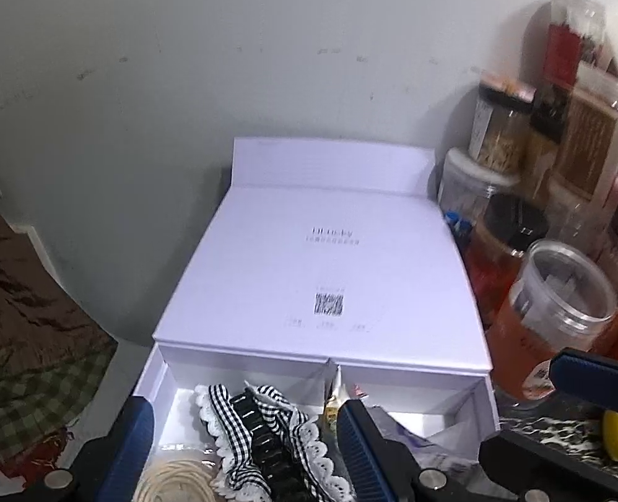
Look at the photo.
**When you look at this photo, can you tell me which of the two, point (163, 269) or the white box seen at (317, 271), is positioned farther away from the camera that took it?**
point (163, 269)

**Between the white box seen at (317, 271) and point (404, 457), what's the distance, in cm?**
20.9 centimeters

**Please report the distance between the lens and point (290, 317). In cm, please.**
24.9 centimeters

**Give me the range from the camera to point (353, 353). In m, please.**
0.227 meters

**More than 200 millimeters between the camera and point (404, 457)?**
no

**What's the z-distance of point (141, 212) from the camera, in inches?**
20.8 inches

